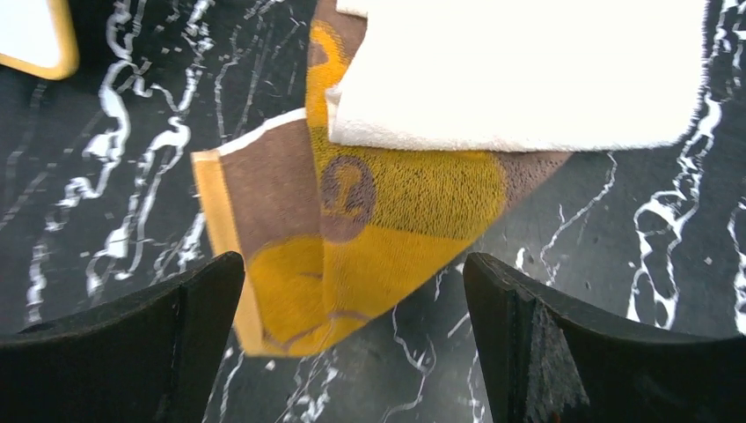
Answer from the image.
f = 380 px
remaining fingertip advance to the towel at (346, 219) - 39 millimeters
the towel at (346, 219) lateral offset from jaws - left by 5 millimeters
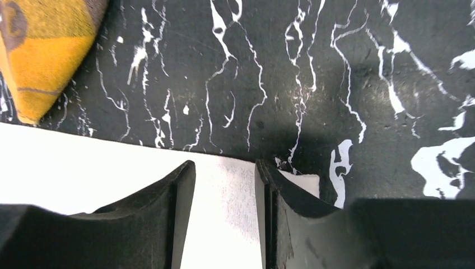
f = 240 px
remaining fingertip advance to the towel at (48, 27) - 127 millimeters
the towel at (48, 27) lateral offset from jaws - left by 154 millimeters
